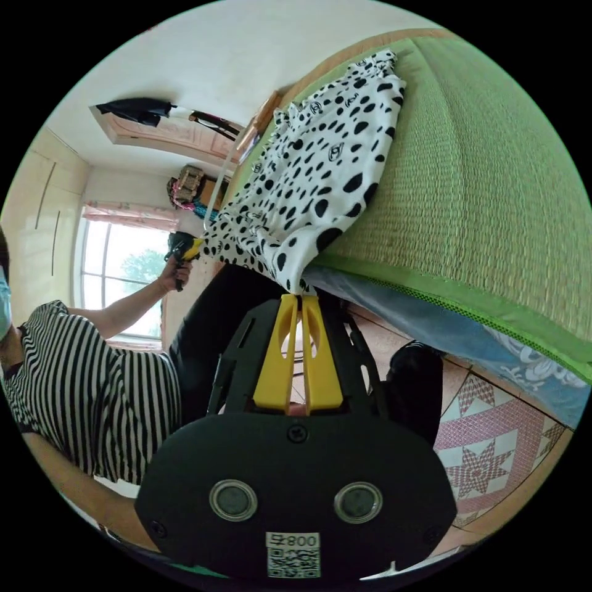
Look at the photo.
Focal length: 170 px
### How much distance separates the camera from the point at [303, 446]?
Around 4.1 cm.

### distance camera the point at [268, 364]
Approximately 7.3 cm.

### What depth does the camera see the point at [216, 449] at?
About 3.8 cm.

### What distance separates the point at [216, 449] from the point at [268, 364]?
Straight line: 4.1 cm.

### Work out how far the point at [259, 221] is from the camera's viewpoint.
It's about 38.3 cm away.

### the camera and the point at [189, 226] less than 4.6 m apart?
Yes.

